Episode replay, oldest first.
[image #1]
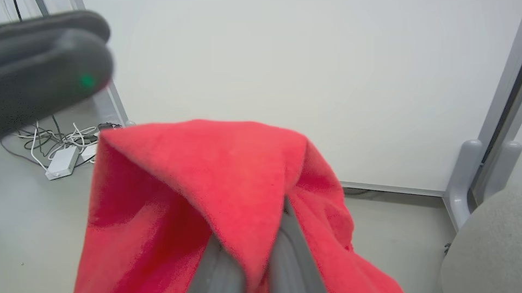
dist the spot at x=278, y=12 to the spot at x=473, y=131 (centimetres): 51.0
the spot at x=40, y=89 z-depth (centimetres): 7.2
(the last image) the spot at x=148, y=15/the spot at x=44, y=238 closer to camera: spot at x=148, y=15
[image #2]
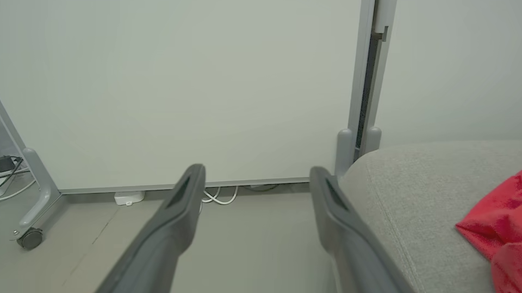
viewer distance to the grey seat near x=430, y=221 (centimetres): 29.9
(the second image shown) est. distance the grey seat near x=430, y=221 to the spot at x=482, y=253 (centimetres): 5.9
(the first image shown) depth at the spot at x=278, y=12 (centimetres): 57.1
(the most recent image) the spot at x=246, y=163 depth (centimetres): 81.0
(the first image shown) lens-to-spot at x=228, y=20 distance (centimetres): 60.9
